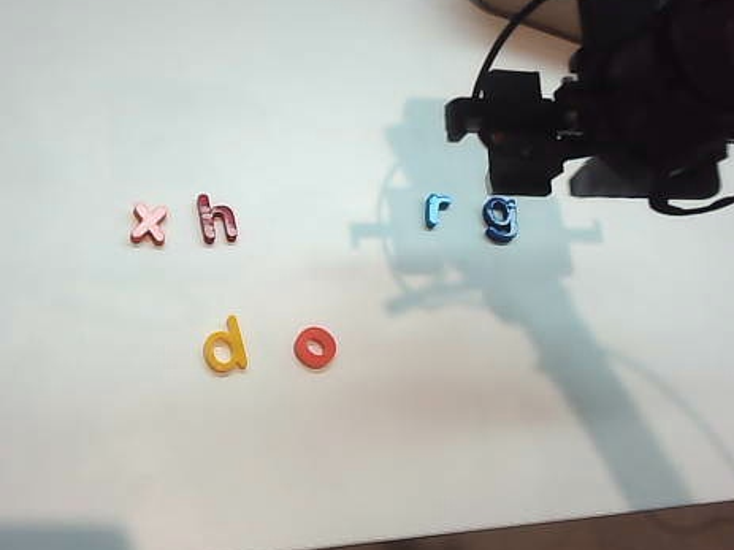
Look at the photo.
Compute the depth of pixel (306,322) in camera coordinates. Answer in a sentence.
The estimated depth of pixel (306,322) from the camera is 43.7cm.
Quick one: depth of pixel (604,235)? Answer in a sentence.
Along the camera's viewing axis, pixel (604,235) is 53.5cm out.
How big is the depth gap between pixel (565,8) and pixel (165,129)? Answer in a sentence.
Pixel (565,8) sits deeper in the scene than pixel (165,129), by 11.3cm.
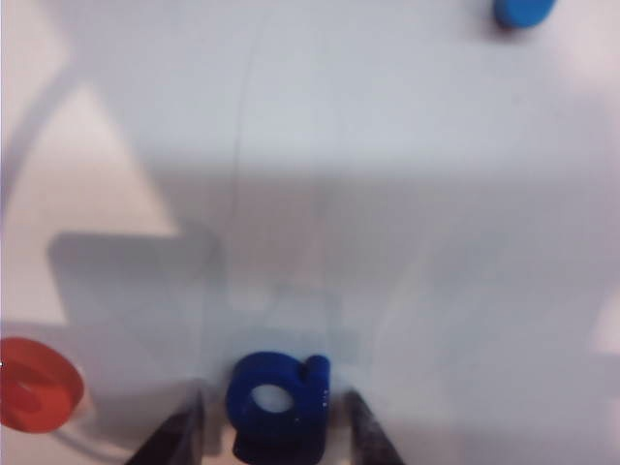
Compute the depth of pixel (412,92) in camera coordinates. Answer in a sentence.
The estimated depth of pixel (412,92) from the camera is 7.2cm.
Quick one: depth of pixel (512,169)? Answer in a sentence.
Along the camera's viewing axis, pixel (512,169) is 7.6cm out.
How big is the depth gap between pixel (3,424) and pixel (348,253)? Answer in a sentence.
Pixel (3,424) sits deeper in the scene than pixel (348,253), by 2.0cm.
